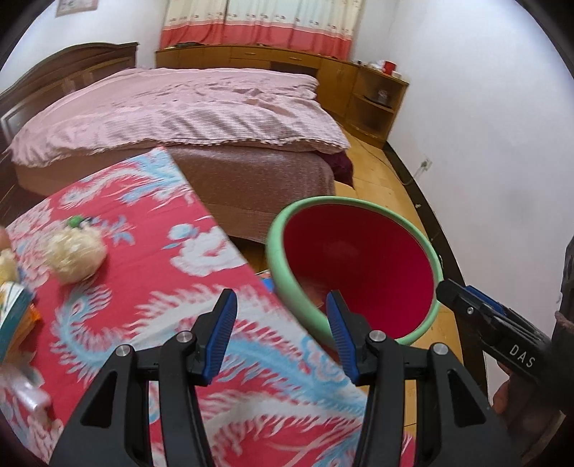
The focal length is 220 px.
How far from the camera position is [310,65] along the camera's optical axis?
206.7cm

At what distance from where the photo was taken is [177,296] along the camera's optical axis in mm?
167

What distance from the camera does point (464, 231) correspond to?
0.889m

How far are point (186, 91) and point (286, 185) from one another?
2.747ft

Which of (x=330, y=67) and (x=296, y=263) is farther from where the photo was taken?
(x=330, y=67)

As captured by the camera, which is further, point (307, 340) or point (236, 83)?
point (236, 83)

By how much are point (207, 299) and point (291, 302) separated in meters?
0.075

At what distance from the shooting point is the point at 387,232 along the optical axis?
1.116ft

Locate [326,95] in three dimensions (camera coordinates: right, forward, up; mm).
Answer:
(511, 2231, 1721)

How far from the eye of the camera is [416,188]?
1.395 metres

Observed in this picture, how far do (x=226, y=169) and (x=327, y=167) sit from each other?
0.289m

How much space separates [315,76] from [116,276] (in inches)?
113.74

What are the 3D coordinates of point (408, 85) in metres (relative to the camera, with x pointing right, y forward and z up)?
(1.176, 1.464, 1.438)

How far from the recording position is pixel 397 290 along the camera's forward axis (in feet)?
1.096

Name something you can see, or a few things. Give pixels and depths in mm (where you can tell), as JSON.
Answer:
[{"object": "pink quilt", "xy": [179, 111], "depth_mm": 570}, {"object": "crumpled cream wad", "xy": [76, 256]}]

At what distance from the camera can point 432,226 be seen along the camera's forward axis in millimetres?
1167

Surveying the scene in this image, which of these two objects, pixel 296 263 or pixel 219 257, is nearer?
pixel 219 257

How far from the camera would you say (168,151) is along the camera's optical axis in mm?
544
